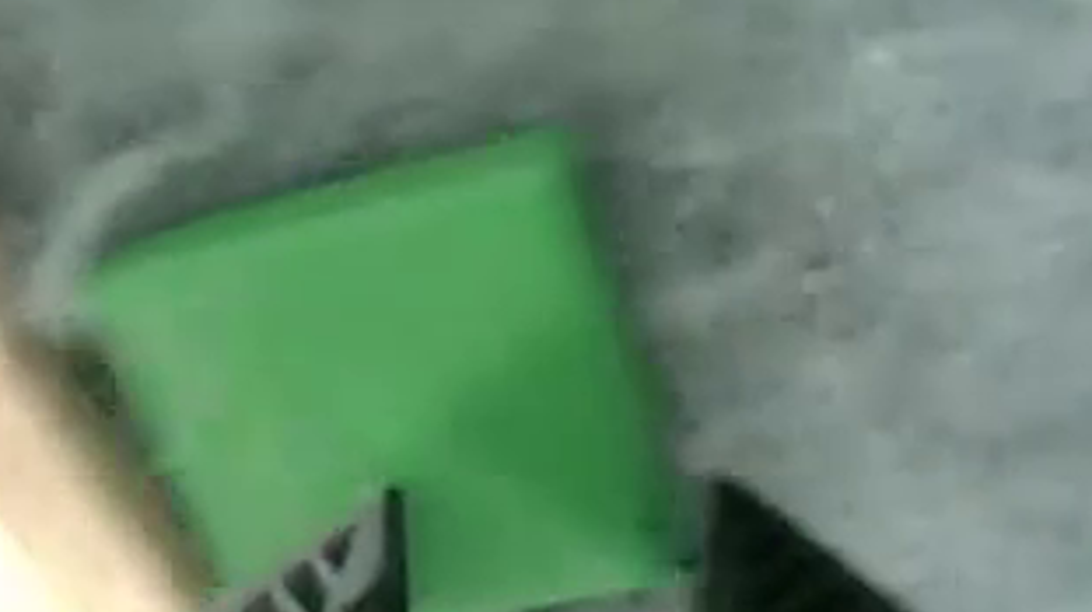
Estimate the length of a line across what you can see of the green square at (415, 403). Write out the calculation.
True span ~ 3.6 cm
Opposite edges: (163, 469), (631, 348)
Span in the image = sqrt((631 - 163)**2 + (469 - 348)**2) = 483 px
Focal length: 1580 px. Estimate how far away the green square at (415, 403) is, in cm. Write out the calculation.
Distance from the camera = focal length * true span / span in the image = 1580 * 3.6 / 483 = 11.8 cm
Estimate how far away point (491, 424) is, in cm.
11.4
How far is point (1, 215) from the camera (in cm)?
11.7
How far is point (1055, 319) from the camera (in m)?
0.120
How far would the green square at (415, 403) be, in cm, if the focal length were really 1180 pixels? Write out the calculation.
Distance from the camera = focal length * true span / span in the image = 1180 * 3.6 / 483 = 8.8 cm
